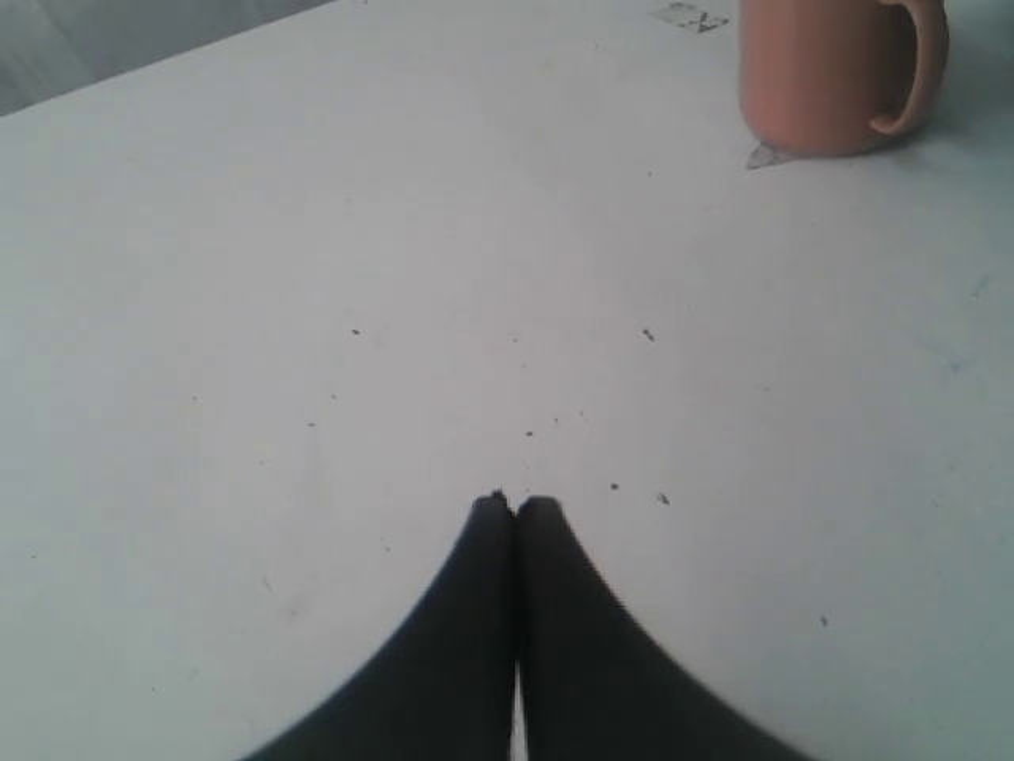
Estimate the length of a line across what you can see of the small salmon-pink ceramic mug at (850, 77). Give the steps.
True size ≈ 8.7 cm
Endpoints: (740, 77), (941, 77)
Apparent size = 941 − 740 = 201 px
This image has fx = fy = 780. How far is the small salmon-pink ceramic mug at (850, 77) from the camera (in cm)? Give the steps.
Depth = focal length × true size ÷ apparent size = 780 × 8.7 ÷ 201 = 33.8 cm
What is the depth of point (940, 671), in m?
0.21
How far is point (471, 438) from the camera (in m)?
0.29
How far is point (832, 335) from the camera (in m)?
0.29
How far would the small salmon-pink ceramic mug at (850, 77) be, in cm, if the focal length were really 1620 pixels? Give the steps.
Depth = focal length × true size ÷ apparent size = 1620 × 8.7 ÷ 201 = 70.1 cm
